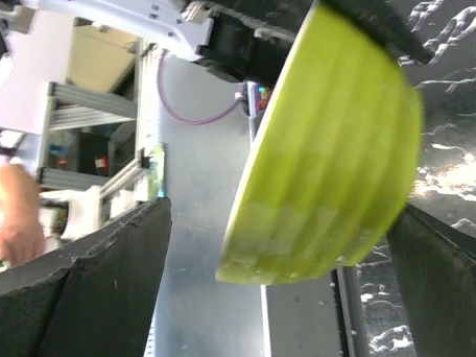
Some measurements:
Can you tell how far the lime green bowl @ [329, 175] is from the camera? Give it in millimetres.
around 107mm
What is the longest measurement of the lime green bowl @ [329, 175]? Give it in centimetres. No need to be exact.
around 8cm
